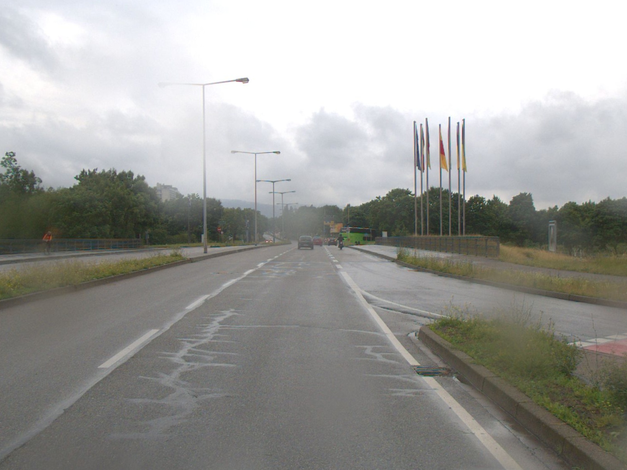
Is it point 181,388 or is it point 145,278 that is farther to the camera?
point 145,278

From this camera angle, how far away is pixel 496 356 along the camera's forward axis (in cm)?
737

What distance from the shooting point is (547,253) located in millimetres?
32486

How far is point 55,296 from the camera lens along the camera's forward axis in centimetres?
1510

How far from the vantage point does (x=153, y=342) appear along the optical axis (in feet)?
29.7

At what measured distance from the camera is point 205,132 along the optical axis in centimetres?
4222

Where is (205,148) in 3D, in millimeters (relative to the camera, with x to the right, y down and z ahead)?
(-6767, -5170, 42161)

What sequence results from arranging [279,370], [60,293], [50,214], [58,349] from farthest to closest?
1. [50,214]
2. [60,293]
3. [58,349]
4. [279,370]

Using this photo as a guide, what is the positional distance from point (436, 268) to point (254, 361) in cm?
2109

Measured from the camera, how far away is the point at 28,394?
606cm

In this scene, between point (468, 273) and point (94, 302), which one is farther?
point (468, 273)

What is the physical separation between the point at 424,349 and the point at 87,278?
1210 cm

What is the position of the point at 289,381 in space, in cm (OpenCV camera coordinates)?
(-25, 141, 682)

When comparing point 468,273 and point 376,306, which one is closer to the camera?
point 376,306

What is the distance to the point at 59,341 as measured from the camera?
9.00 m

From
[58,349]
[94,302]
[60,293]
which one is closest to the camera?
[58,349]

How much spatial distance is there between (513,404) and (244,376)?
8.89ft

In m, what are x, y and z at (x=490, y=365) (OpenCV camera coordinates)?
(1.88, 1.32, 7.22)

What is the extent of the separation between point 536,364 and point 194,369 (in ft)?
11.7

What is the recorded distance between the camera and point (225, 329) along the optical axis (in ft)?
33.8

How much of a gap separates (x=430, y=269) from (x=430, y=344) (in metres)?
19.6

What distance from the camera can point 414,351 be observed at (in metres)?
8.78

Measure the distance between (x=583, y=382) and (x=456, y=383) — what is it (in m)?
1.22
